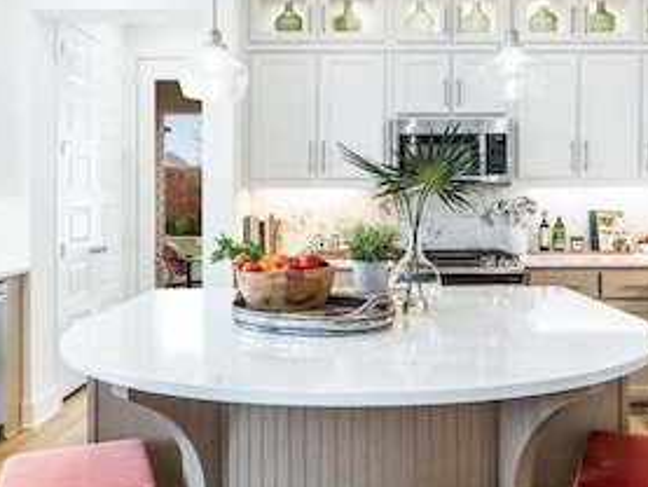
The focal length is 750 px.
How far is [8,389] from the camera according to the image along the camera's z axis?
4155 mm

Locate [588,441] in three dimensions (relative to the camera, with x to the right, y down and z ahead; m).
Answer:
(0.73, 0.54, 2.04)

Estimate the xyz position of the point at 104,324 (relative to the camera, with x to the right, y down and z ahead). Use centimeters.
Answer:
(-60, 22, 211)

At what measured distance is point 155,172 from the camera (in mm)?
6205

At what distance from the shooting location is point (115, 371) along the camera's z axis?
1.53 m

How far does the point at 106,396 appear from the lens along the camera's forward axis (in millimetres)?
2259

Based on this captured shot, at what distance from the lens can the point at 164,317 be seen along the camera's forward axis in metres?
2.21

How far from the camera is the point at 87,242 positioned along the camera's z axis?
16.5 ft

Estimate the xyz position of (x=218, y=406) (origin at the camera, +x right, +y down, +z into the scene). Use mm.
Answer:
(-245, 382, 1812)

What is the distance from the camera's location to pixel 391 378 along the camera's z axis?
1465 mm

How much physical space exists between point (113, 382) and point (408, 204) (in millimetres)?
1043

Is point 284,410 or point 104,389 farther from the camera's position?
point 104,389

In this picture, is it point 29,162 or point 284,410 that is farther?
point 29,162

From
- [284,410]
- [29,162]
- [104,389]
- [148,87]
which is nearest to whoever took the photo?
[284,410]

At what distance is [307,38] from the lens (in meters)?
4.64

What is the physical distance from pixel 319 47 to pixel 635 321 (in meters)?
3.11

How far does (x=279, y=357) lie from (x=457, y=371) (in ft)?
1.29

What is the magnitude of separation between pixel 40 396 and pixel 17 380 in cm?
21

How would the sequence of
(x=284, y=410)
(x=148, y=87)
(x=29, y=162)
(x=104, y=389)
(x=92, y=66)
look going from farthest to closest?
(x=148, y=87) > (x=92, y=66) > (x=29, y=162) > (x=104, y=389) > (x=284, y=410)

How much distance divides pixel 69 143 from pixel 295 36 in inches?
60.5

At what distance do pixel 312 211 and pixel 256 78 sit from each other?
37.2 inches

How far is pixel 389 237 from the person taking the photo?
2193 millimetres

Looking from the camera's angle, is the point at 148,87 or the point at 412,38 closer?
the point at 412,38
